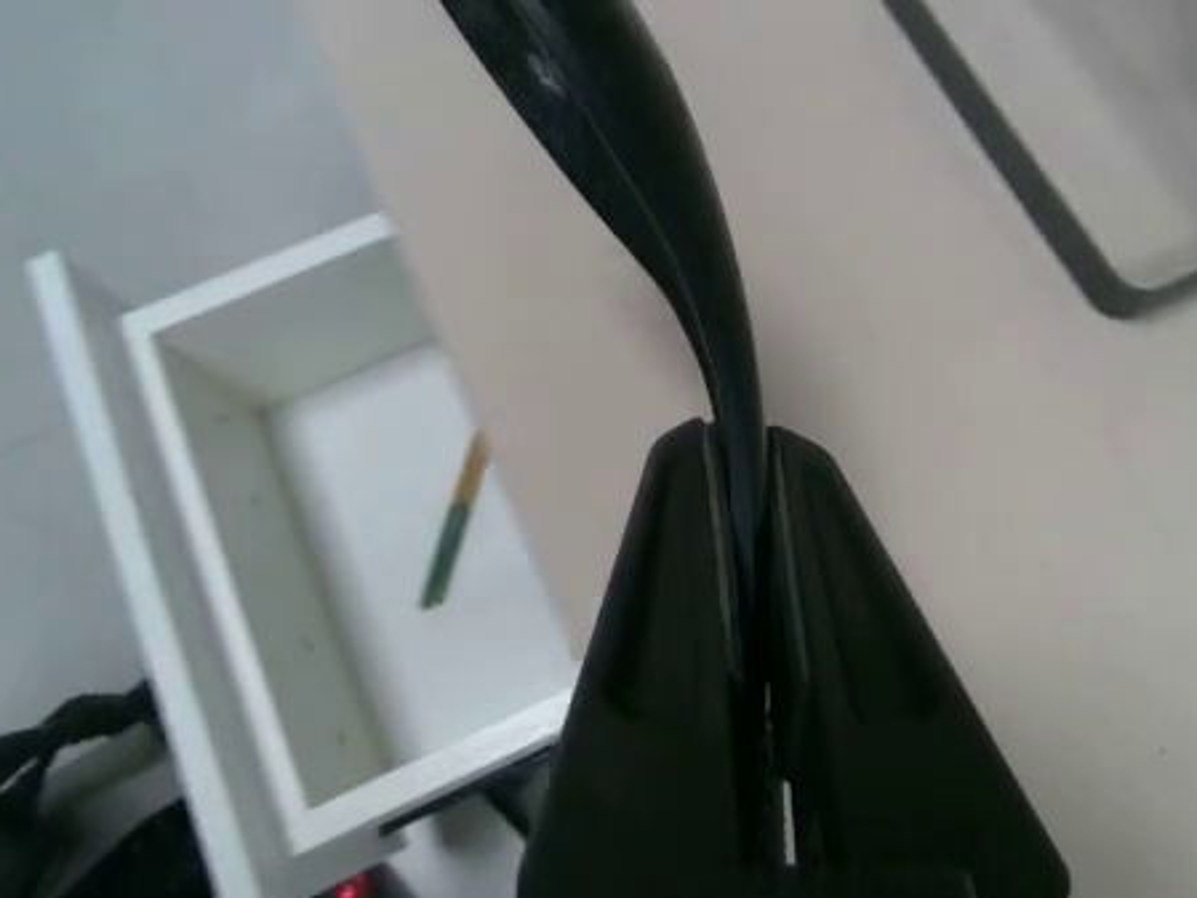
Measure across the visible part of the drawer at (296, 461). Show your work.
Real size: about 33.7 cm
Edge pixels: (237, 271), (406, 812)
Size in pixels = sqrt((406 - 237)^2 + (812 - 271)^2) = 567 px
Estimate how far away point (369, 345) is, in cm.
62.2
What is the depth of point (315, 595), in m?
0.614
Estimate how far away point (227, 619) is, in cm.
48.6
